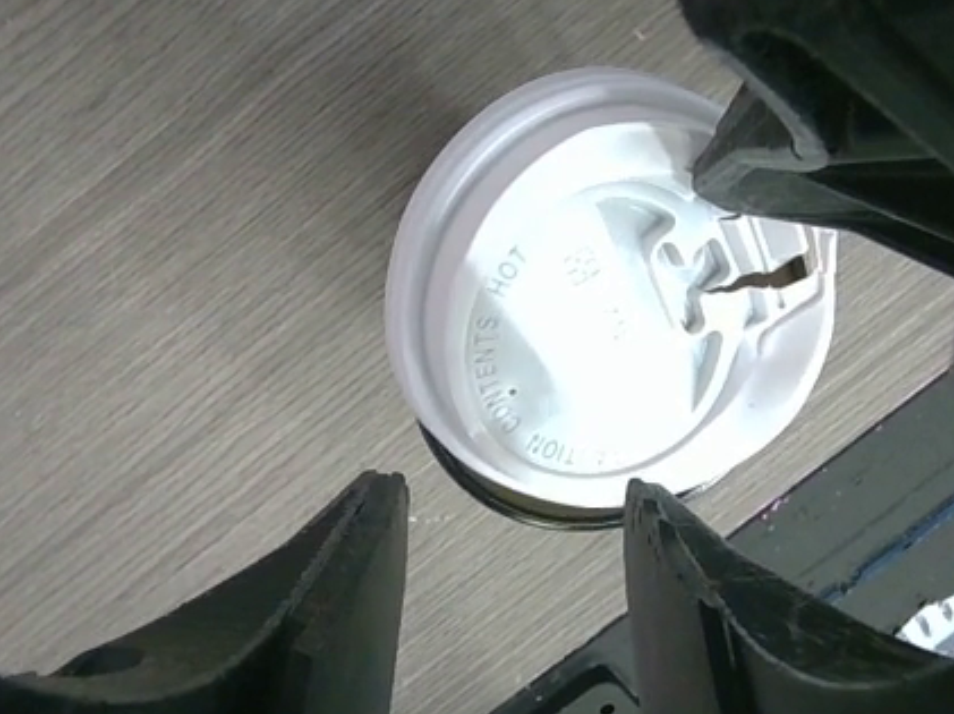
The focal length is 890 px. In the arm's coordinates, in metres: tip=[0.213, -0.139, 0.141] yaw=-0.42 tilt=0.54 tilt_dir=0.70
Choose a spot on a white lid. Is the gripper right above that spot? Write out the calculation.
White lid: at (567, 345)
Spot straight below the gripper: (484, 439)
Error right in the picture ~ 0.017 m
Error up in the picture ~ 0.016 m
Picture right, in the arm's axes = (cos(yaw), sin(yaw)) = (cos(-0.42), sin(-0.42)) = (0.913, -0.408)
Picture up, in the arm's axes = (-sin(yaw), cos(yaw)) = (0.408, 0.913)
Move = error right * picture right + error up * picture up = 0.017 * (0.913, -0.408) + 0.016 * (0.408, 0.913) = (0.022, 0.008) m
Goal = tip + move = (0.213, -0.139) + (0.022, 0.008) = (0.235, -0.131) m
Distance to move = sqrt(0.022**2 + 0.008**2) = 0.023 m
Lined up (within 0.02 m)? 0.023 >= 0.02, so no
